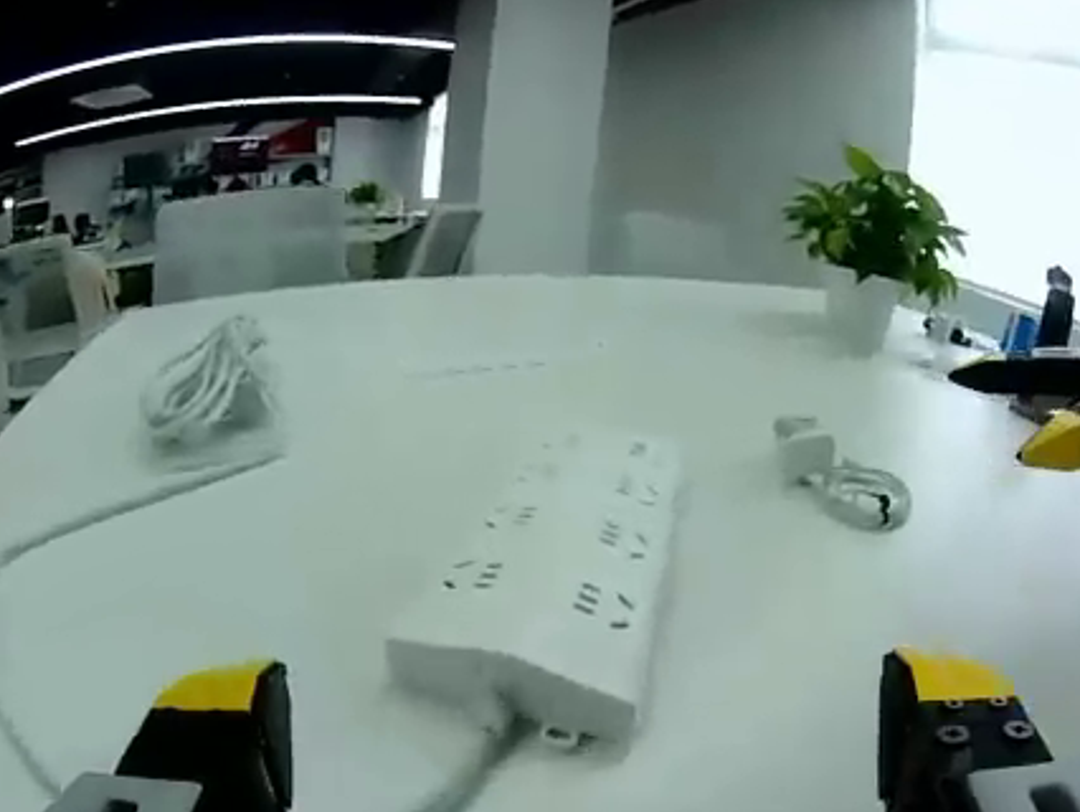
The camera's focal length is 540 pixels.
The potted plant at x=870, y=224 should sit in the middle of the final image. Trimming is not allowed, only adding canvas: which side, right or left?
Right.
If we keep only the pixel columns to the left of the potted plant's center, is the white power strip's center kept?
Yes.
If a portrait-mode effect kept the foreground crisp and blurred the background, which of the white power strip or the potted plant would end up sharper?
The white power strip.
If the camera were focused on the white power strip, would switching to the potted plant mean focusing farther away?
Yes.
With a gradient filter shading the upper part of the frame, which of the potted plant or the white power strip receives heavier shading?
The potted plant.
